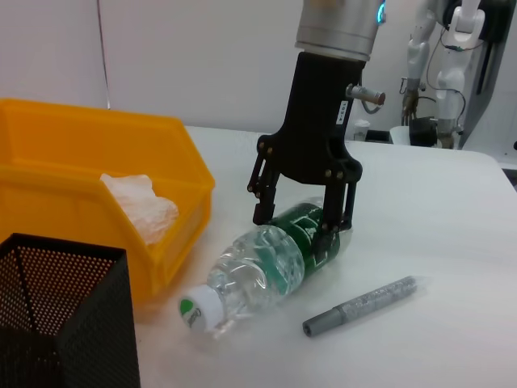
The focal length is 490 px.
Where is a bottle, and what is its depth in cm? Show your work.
Location: (268, 262)
Edges: (239, 237), (277, 302)
Apparent size = sqrt((277 - 239)^2 + (302 - 237)^2) = 75 px
Actual size: about 5.7 cm
Depth = focal length * actual size / apparent size = 490 * 5.7 / 75 = 37.2 cm
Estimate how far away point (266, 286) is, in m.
0.357
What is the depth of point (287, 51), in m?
0.730
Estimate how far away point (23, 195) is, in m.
0.355
